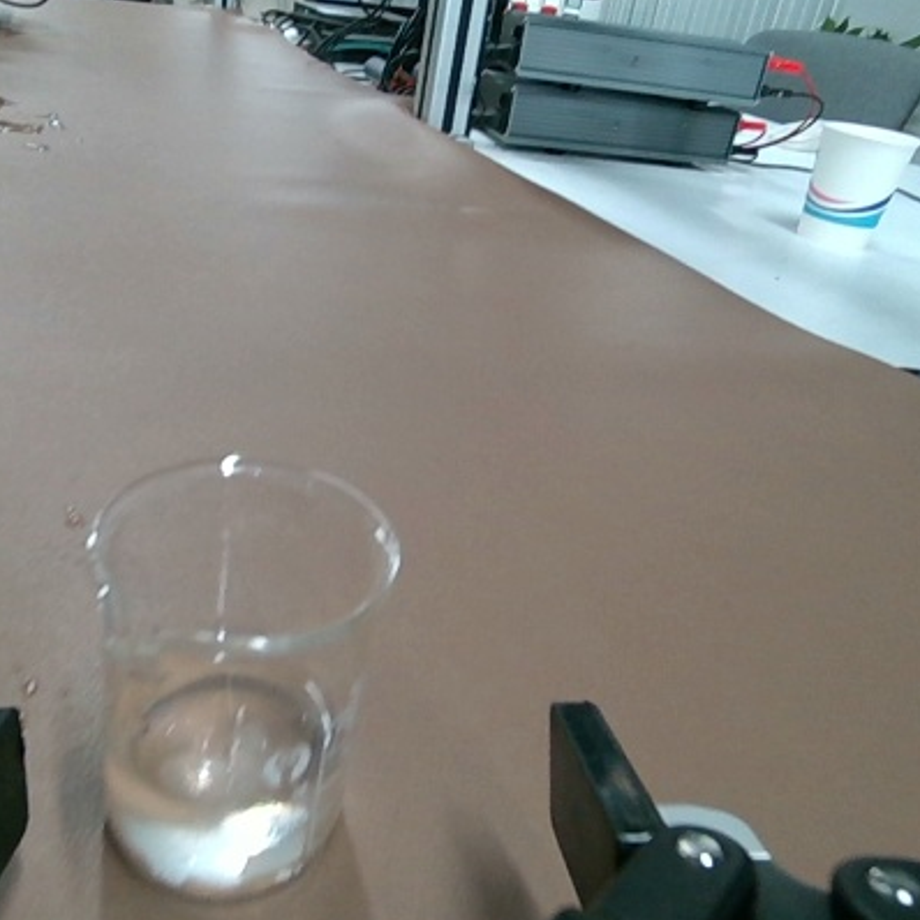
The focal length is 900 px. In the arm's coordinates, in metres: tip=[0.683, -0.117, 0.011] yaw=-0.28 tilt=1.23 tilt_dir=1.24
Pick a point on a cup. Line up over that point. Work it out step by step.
Cup: at (241, 676)
Spot straight below the gripper: (289, 722)
Error right in the picture ≈ -0.010 m
Error up in the picture ≈ 0.007 m
Picture right, in the arm's axes = (cos(yaw), sin(yaw)) = (cos(-0.28), sin(-0.28)) = (0.961, -0.276)
Picture up, in the arm's axes = (-sin(yaw), cos(yaw)) = (0.276, 0.961)
Move = error right × picture right + error up × picture up = -0.010 × (0.961, -0.276) + 0.007 × (0.276, 0.961) = (-0.008, 0.009) m
New position = tip + move = (0.683, -0.117) + (-0.008, 0.009) = (0.675, -0.108) m
Distance to move = √((-0.008)² + 0.009²) = 0.012 m
Lined up to begin with (within 0.02 m)? 0.012 < 0.02, so yes
